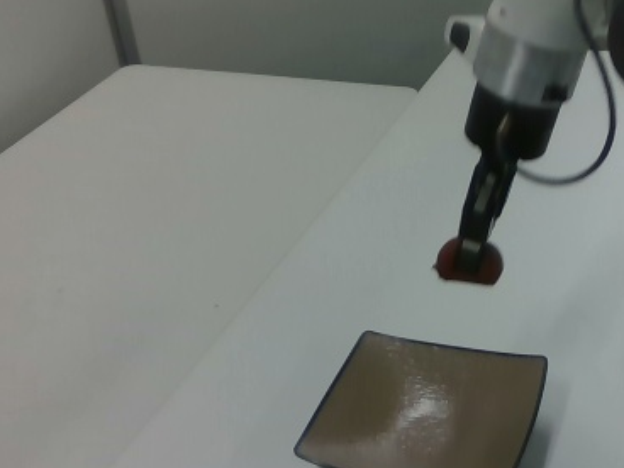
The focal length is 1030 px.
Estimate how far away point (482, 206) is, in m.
0.875
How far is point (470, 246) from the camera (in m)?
0.949
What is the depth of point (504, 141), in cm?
86.5
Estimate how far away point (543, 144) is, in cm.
88.1
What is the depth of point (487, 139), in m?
0.870
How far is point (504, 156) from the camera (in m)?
0.873
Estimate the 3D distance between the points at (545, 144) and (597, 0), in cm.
13.0
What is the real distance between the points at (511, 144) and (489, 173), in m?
0.033
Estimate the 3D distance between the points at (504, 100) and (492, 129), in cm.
2.7
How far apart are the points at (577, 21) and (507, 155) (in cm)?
12.4
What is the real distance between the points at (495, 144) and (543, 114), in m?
0.046
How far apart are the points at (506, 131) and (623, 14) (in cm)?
15.9
